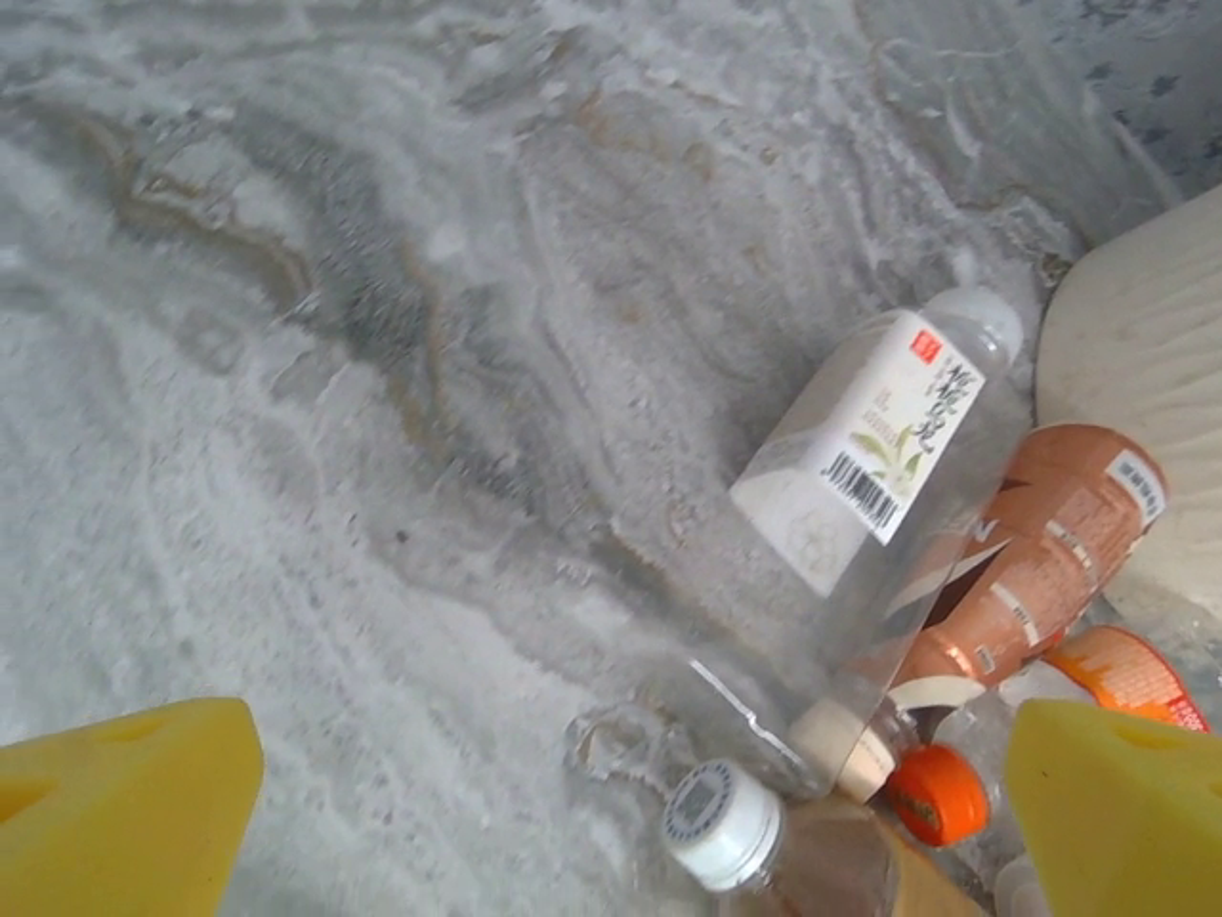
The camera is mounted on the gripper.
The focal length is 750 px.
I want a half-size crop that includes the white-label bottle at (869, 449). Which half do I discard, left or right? Left
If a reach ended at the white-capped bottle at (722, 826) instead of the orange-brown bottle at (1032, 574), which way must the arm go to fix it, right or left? Right
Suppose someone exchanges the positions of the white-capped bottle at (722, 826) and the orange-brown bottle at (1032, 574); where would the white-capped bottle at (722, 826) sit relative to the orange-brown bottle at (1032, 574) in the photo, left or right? Right
